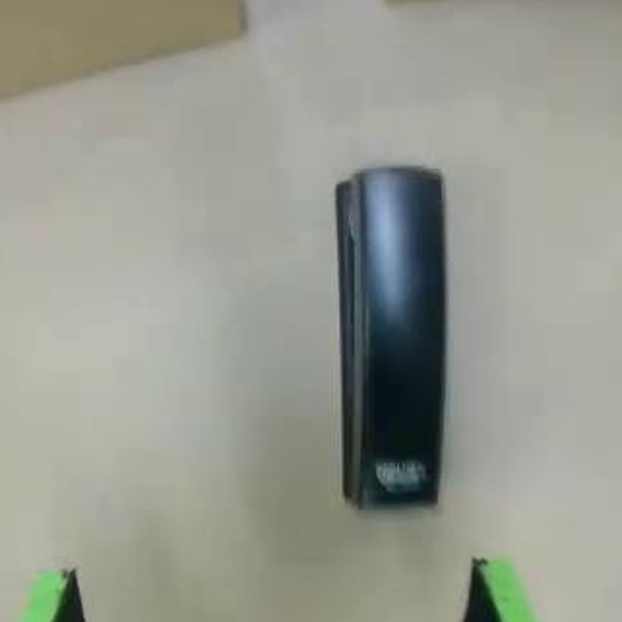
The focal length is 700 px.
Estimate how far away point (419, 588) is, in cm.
25.8
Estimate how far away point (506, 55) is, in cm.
25.1
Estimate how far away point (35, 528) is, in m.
0.265
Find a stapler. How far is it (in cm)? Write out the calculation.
Position in the image: (394, 363)
Opposite edges: (389, 167), (397, 508)
Span in the image = √((397 - 389)² + (508 - 167)²) = 341 px
True span ≈ 11.0 cm
Depth = focal length · true span / span in the image = 700 · 11.0 / 341 = 22.6 cm
